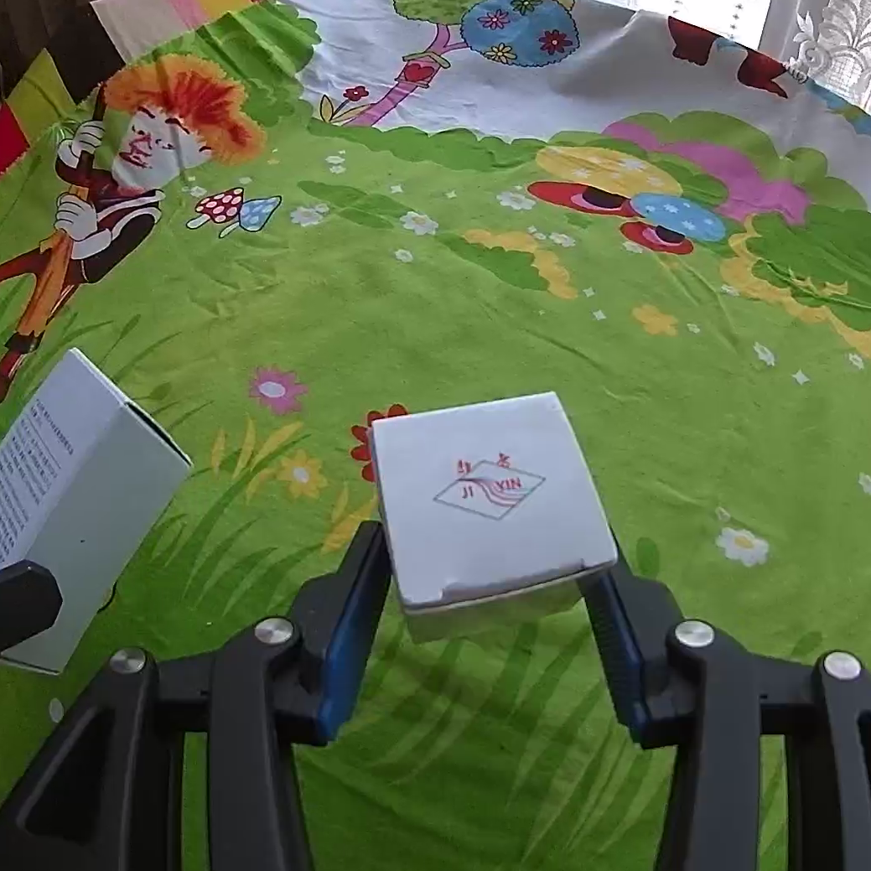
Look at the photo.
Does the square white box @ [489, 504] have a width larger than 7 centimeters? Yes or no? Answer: no
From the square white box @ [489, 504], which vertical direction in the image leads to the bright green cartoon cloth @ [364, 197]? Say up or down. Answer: up
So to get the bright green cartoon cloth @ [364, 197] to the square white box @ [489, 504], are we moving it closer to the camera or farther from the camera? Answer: closer
